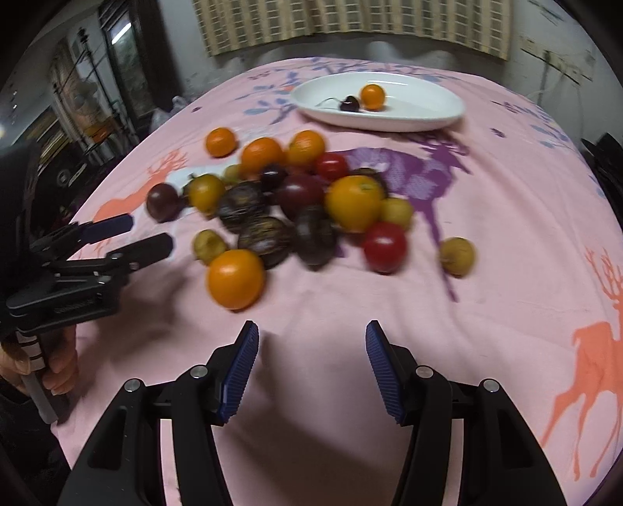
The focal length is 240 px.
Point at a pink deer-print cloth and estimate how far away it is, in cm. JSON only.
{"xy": [502, 180], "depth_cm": 17.1}
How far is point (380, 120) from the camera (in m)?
0.211
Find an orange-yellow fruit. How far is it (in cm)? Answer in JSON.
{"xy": [221, 143], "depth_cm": 25.6}
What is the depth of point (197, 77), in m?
1.056
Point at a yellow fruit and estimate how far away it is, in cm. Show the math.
Location: (353, 199)
Endpoints: (333, 220), (377, 182)
Apparent size = √((377 − 333)² + (220 − 182)²) = 58 px
True size ≈ 3.6 cm
Depth = focal length × true size ÷ apparent size = 240 × 3.6 ÷ 58 = 14.9 cm
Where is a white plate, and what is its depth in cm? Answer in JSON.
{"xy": [416, 104], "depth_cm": 28.8}
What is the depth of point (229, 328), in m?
0.143
